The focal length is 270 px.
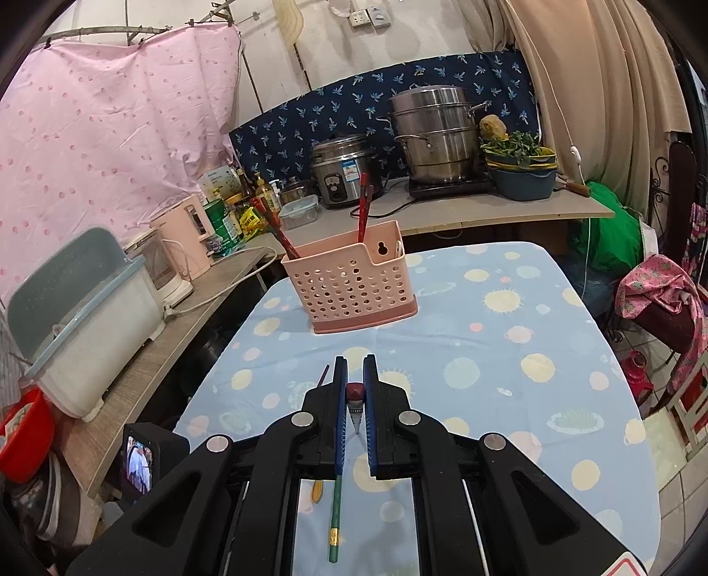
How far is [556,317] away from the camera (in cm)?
33.3

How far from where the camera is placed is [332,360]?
16.32 inches

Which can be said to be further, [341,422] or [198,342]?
[198,342]

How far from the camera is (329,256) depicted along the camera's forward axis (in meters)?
0.393

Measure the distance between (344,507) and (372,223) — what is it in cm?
70.0

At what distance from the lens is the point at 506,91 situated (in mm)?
733

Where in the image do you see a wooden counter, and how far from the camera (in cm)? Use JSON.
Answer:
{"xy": [509, 213], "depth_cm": 61.1}

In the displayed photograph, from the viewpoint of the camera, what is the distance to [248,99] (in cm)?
108.1

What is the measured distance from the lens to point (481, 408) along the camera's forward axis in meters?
0.270

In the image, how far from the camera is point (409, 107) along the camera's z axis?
67.4 centimetres

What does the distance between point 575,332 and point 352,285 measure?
34.7 cm

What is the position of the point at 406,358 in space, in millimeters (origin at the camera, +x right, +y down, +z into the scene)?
(70, 85, 371)

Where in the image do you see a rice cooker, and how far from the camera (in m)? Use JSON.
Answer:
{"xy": [345, 171], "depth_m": 0.893}

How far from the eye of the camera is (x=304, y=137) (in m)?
1.105

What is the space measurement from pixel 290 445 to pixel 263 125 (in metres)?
1.403

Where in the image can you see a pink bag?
(664, 297)

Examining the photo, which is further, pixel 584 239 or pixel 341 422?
pixel 584 239

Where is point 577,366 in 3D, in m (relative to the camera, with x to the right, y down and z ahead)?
(0.281, 0.088, 0.256)

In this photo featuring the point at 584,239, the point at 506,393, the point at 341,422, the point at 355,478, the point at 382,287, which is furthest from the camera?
the point at 584,239

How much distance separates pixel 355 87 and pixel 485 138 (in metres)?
0.584
